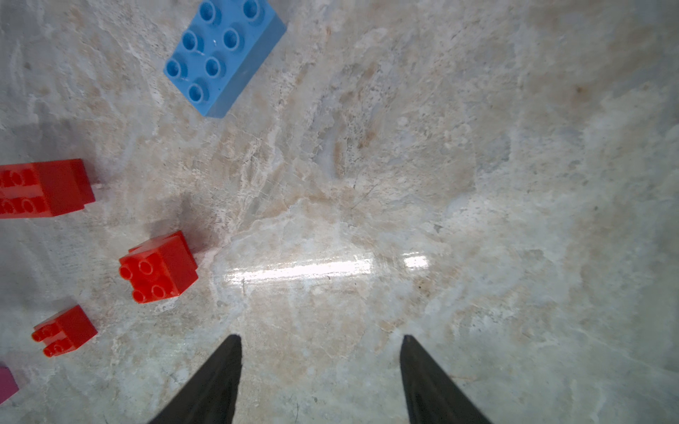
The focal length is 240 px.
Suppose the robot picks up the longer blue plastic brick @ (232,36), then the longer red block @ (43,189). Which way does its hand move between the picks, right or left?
left

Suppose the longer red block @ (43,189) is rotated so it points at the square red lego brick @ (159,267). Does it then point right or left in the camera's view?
right

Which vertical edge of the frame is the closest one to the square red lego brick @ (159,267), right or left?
left

